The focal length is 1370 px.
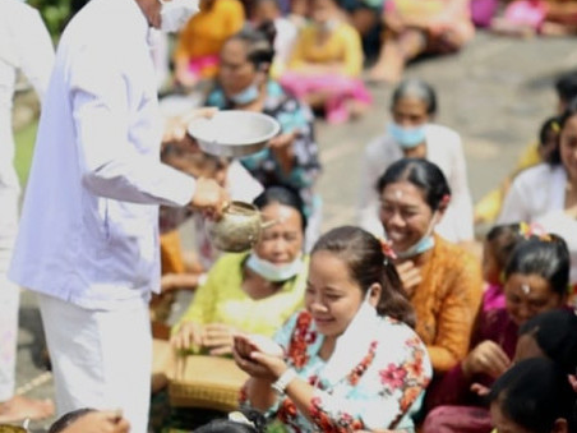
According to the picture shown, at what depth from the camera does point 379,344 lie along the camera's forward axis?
437 centimetres

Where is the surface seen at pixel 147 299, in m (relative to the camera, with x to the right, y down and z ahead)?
(-0.45, 0.26, 4.36)

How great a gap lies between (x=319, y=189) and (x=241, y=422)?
528cm

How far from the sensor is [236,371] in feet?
17.2

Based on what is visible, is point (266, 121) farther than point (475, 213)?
No

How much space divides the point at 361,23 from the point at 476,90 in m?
1.41

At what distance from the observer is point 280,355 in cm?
427

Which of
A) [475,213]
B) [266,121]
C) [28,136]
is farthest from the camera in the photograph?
[28,136]

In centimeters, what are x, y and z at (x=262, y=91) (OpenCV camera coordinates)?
(-14, -65, 715)

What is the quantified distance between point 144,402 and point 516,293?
1.49 metres

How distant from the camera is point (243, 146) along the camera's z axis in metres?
4.81

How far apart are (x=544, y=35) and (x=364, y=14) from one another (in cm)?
215

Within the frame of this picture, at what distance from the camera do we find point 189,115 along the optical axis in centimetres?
489

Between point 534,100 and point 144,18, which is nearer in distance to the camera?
point 144,18

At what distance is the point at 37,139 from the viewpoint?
4.28 metres

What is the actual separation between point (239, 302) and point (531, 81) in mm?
7210

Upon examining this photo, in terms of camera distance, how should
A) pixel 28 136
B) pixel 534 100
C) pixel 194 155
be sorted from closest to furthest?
pixel 194 155 < pixel 28 136 < pixel 534 100

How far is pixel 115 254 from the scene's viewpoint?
4.21m

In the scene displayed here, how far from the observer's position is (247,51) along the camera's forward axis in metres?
7.03

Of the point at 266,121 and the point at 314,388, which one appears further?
the point at 266,121

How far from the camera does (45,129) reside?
420 cm

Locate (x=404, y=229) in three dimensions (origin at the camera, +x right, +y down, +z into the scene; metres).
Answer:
(0.44, 0.05, 5.23)

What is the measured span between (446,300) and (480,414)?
564mm
